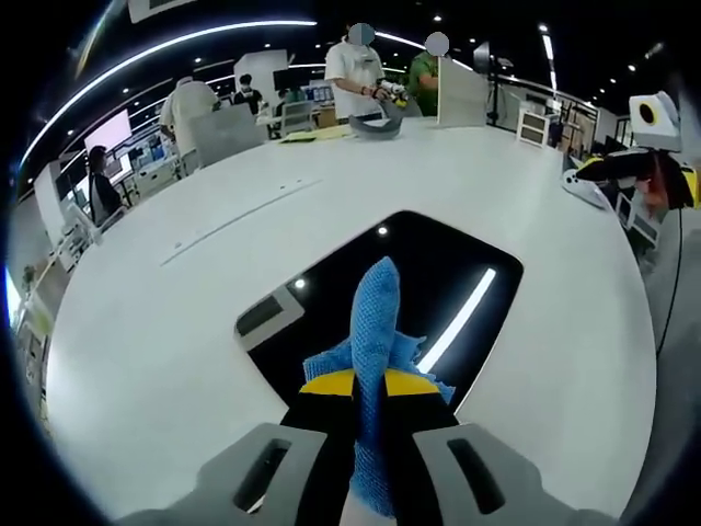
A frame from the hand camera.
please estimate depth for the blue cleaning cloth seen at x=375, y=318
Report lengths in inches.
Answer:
I'd estimate 4.6 in.
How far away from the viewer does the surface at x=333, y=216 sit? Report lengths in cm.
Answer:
The camera is 27.8 cm from the surface at x=333, y=216.
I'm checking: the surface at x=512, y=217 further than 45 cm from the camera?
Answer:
no
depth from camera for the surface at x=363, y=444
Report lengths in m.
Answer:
Roughly 0.082 m from the viewpoint.
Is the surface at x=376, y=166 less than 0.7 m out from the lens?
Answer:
yes
